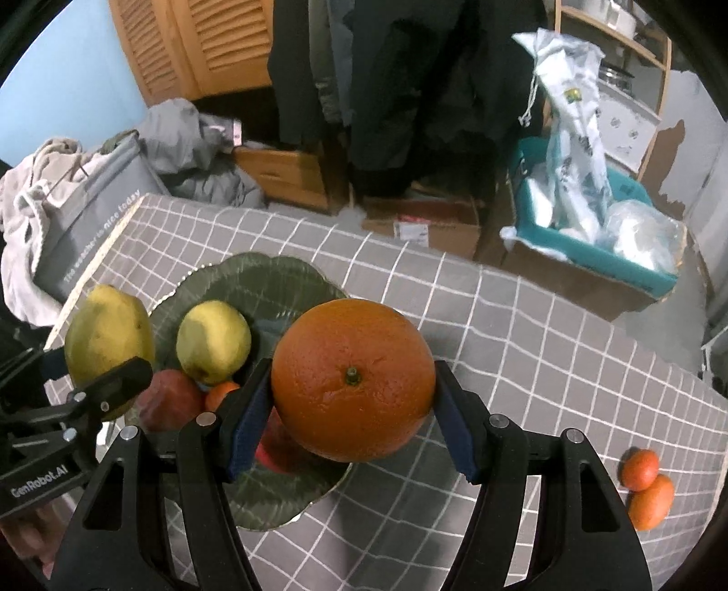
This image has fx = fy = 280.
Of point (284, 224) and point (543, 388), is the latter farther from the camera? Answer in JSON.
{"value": false}
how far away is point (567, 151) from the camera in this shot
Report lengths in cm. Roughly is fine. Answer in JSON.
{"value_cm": 29}
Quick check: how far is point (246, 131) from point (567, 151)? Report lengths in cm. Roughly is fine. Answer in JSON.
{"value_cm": 89}
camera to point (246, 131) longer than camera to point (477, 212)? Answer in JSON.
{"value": true}
